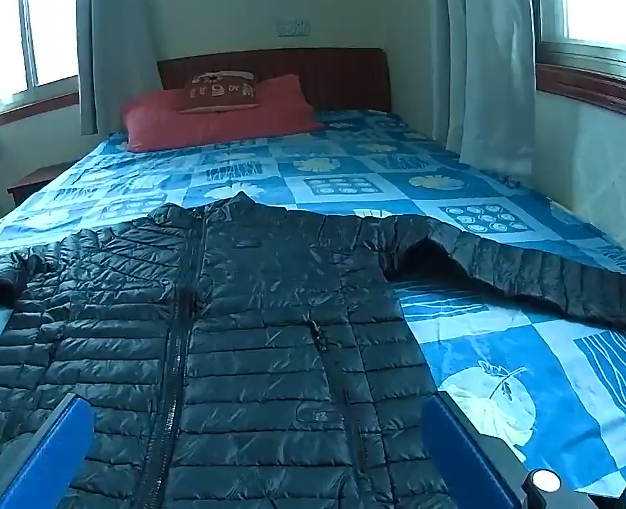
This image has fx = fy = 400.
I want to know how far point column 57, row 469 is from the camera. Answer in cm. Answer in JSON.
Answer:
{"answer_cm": 7.3}
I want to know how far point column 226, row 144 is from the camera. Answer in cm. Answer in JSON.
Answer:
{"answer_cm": 139.4}
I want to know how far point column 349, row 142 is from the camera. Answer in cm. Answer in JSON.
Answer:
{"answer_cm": 135.2}
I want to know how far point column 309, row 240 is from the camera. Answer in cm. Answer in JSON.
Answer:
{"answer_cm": 63.1}
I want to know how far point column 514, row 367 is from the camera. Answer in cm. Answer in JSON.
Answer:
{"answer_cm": 37.9}
